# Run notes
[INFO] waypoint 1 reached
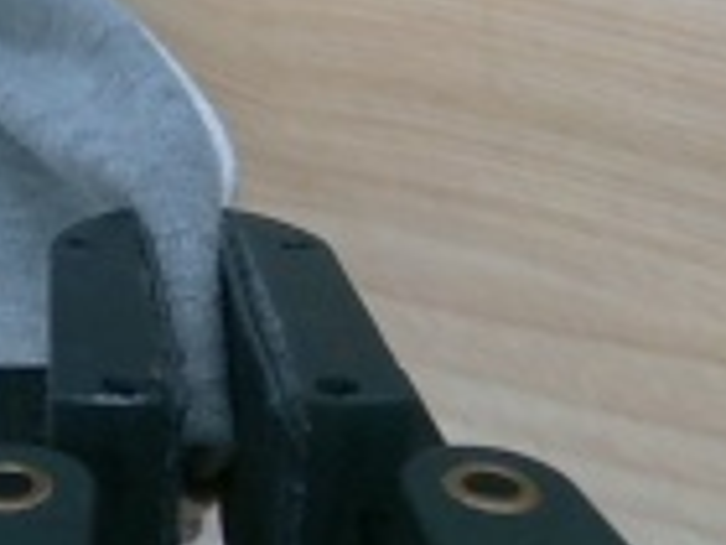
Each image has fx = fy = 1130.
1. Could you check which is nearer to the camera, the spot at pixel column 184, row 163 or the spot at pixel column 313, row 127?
spot at pixel column 184, row 163
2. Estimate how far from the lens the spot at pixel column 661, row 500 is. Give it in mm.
170
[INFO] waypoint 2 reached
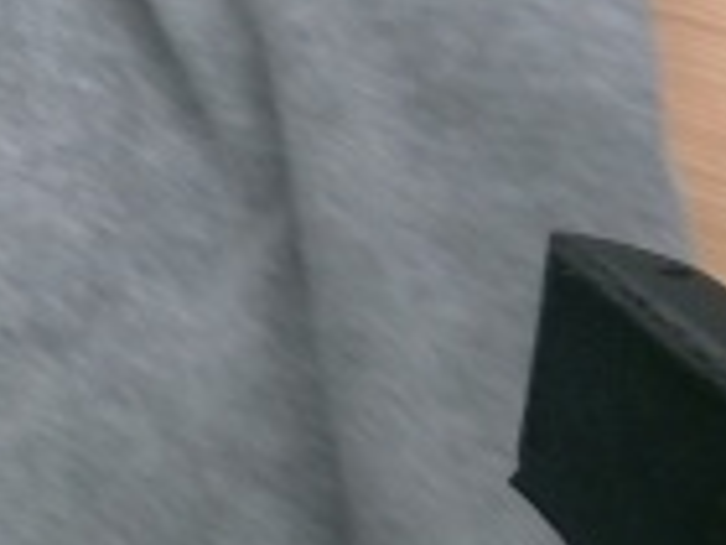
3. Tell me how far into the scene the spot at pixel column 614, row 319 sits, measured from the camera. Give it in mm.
95
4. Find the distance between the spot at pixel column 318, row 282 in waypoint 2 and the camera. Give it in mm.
163
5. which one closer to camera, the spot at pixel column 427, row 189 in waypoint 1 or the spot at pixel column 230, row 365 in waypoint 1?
spot at pixel column 230, row 365 in waypoint 1
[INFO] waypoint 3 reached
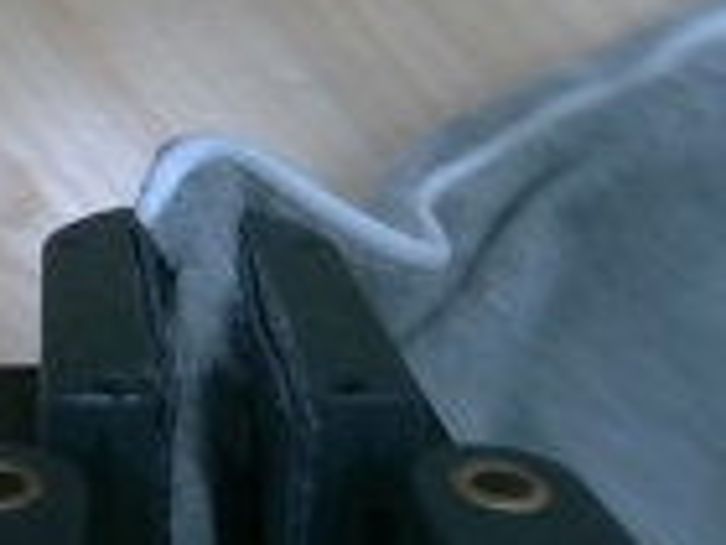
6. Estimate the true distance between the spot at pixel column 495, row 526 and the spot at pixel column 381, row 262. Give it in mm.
73
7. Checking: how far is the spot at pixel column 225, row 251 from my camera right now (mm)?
120
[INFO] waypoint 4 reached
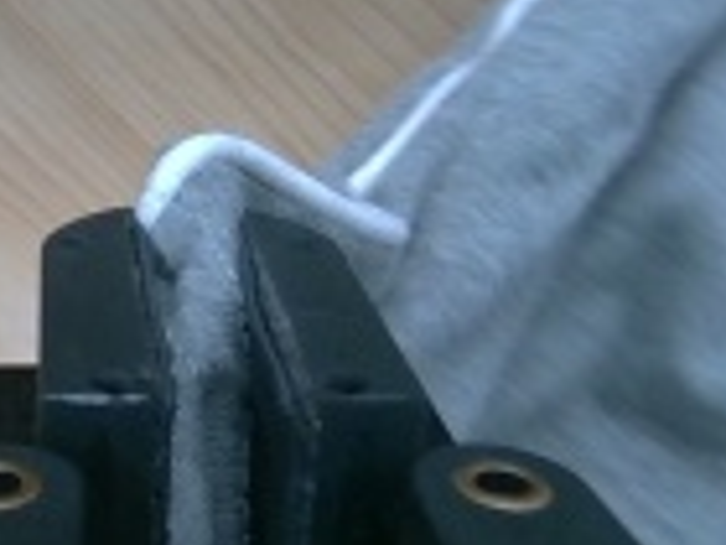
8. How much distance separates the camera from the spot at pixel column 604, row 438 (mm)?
180
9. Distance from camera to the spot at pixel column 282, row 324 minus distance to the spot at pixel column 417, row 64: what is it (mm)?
-133
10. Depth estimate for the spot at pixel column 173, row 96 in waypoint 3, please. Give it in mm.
166
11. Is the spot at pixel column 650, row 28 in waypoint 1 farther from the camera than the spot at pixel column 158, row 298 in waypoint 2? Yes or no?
yes
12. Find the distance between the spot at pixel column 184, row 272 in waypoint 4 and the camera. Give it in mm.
117
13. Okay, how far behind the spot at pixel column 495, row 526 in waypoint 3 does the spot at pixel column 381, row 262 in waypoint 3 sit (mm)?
71
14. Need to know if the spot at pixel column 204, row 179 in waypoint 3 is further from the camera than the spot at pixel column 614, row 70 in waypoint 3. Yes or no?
no
